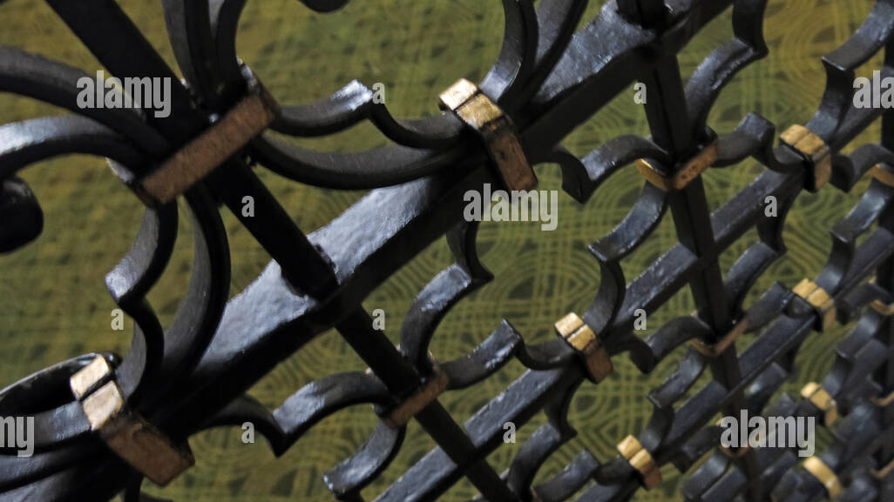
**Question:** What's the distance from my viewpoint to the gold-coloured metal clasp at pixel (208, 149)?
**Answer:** About 46.9 cm

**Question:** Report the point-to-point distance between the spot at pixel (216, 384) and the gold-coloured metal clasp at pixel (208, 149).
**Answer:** About 10.9 cm

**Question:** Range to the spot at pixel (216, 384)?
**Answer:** About 54.2 cm

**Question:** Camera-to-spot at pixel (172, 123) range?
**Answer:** About 46.1 cm

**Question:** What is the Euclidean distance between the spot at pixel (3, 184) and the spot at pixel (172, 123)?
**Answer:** About 5.2 cm

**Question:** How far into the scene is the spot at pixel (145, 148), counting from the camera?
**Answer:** About 45.9 cm

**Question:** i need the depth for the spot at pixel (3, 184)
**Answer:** About 44.6 cm

